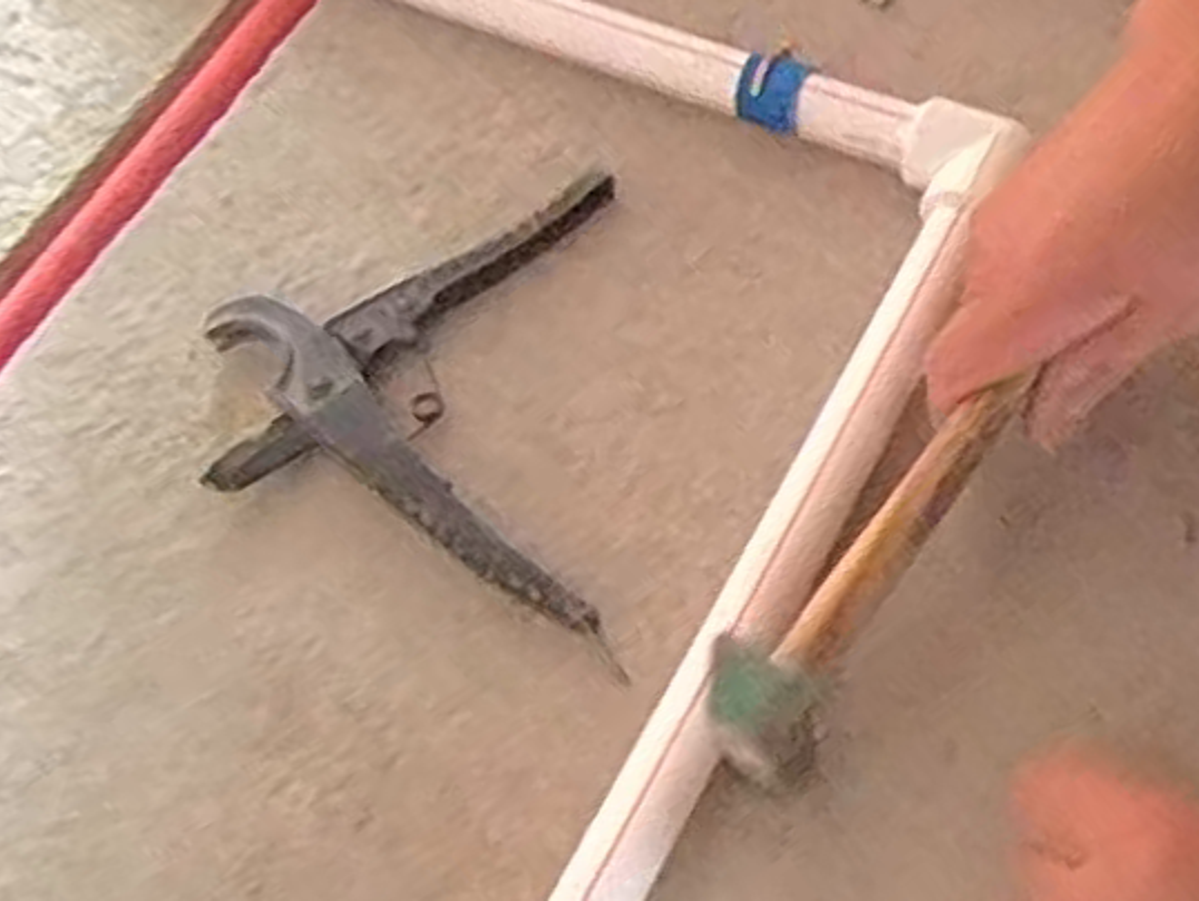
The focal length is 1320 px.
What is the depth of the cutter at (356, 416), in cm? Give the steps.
Edge pixels: (588, 171), (588, 631)
Actual size across the line of sight: about 17.0 cm
Size in pixels = 631 - 171 = 460 px
Distance from the camera = focal length * actual size / size in pixels = 1320 * 17.0 / 460 = 48.8 cm
